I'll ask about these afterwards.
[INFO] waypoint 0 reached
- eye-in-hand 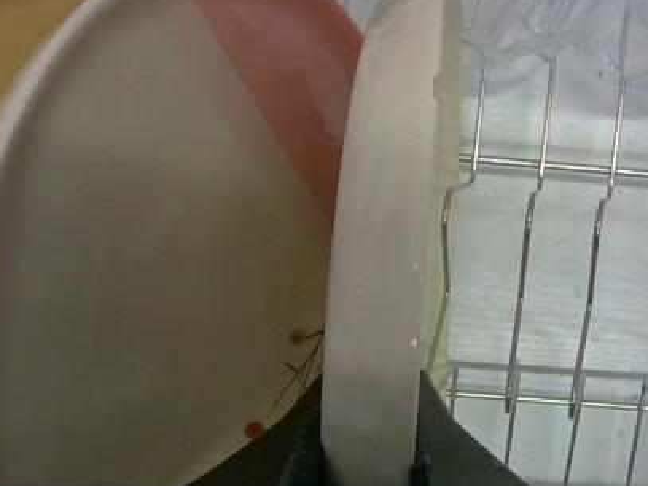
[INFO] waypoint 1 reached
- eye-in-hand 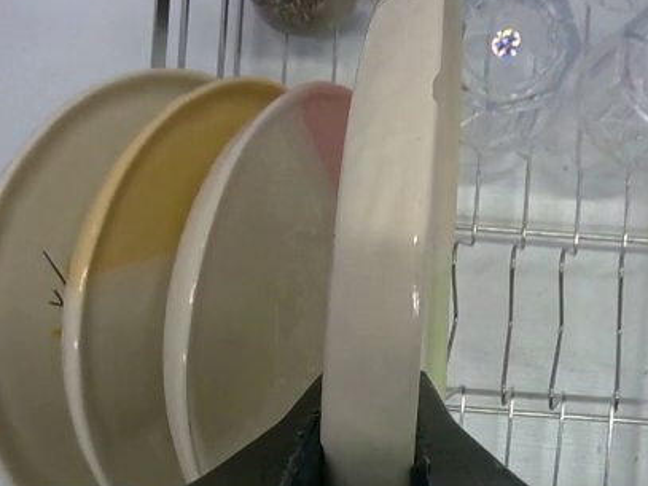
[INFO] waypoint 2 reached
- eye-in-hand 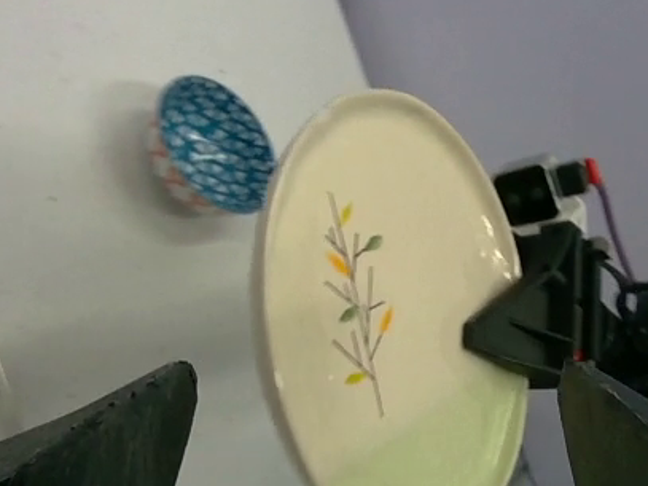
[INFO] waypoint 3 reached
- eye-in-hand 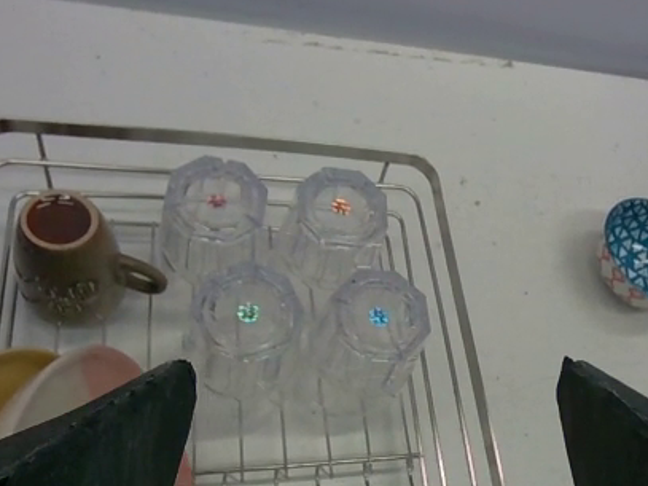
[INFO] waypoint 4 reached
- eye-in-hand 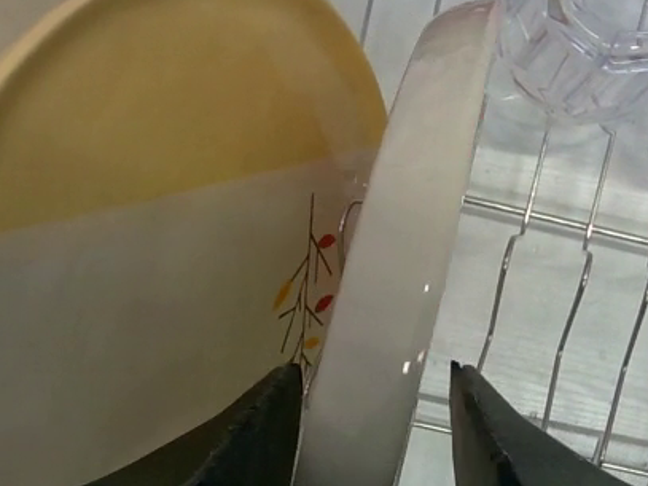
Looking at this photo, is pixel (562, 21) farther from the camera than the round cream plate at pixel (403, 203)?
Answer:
Yes.
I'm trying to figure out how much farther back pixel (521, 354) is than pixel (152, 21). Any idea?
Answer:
148 mm.
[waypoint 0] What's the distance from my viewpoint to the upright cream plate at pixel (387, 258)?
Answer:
93 mm.
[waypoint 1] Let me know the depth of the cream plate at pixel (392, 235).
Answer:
93 mm.
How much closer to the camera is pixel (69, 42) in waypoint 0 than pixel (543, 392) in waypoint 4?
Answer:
178 mm.
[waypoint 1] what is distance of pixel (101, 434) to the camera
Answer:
205 mm.
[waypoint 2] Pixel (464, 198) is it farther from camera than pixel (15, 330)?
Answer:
No.
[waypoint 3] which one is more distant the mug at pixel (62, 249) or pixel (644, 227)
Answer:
Pixel (644, 227).
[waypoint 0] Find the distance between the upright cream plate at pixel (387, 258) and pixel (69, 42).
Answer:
74 mm.
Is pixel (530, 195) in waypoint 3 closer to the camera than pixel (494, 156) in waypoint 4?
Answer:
No.
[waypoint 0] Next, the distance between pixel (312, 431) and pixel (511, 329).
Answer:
223 mm.
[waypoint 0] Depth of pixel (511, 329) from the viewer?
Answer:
300 mm.
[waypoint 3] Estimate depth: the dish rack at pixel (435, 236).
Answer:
579 mm.
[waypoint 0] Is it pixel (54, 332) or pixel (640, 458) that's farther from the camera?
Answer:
Pixel (640, 458).
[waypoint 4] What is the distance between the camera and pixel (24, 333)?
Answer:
138 mm.
